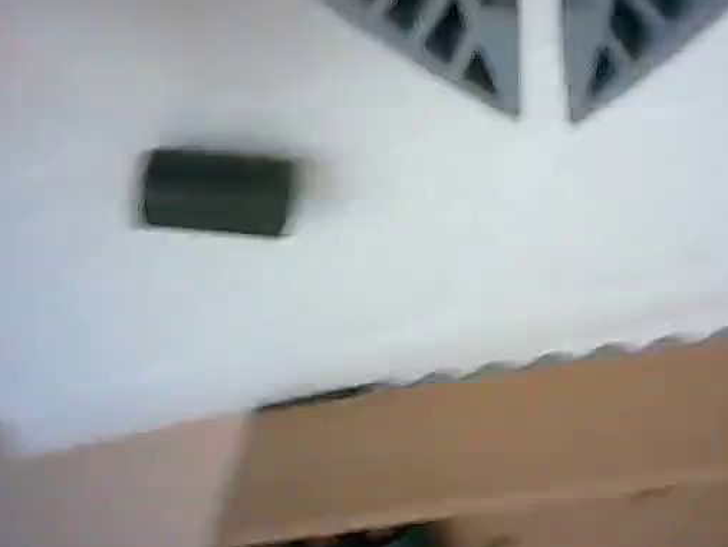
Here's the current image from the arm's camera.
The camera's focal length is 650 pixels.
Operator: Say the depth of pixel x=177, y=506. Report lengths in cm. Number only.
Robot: 23.3
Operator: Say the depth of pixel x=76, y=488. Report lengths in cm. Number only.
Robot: 23.0
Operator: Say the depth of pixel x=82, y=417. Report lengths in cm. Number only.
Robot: 22.7
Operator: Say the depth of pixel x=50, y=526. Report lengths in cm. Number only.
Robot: 22.5
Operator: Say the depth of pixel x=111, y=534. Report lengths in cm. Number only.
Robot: 22.7
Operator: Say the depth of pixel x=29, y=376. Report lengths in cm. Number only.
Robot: 22.1
